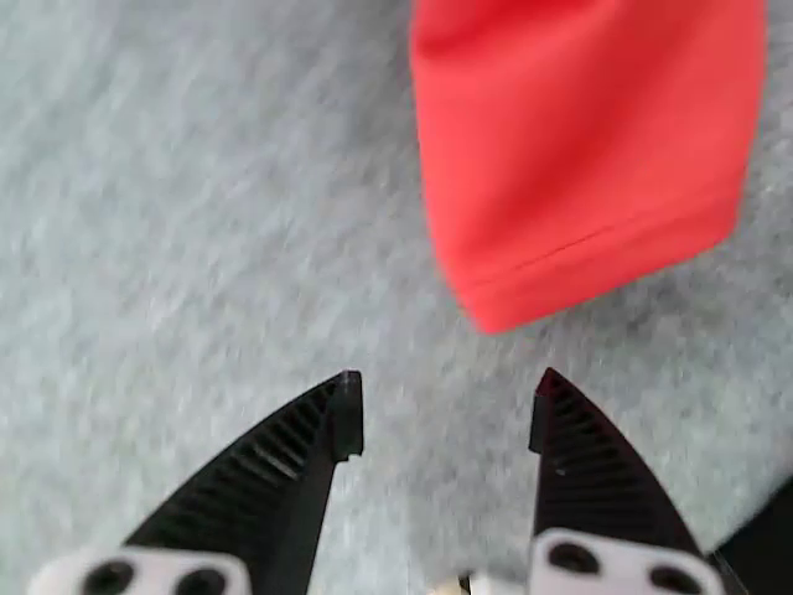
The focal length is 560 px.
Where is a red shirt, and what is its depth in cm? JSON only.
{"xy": [582, 163], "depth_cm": 16.2}
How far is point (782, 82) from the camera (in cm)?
16.3
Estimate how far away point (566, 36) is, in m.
0.149
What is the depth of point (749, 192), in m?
0.171
